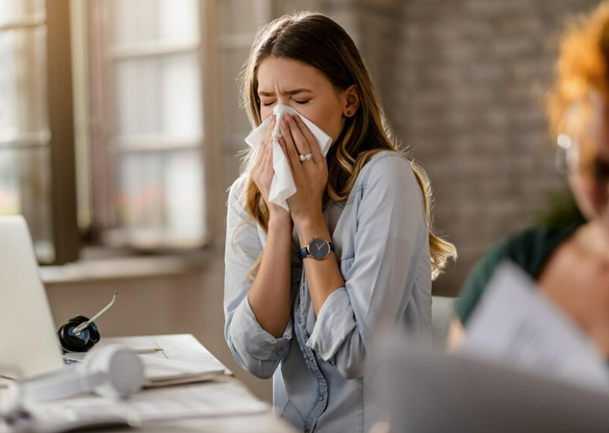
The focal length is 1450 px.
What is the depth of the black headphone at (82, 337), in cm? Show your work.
Opposite edges: (57, 333), (99, 333)
Actual size across the view ≈ 6.4 cm
Size in the image = 99 - 57 = 42 px
Depth = focal length · actual size / size in the image = 1450 · 6.4 / 42 = 221.0 cm
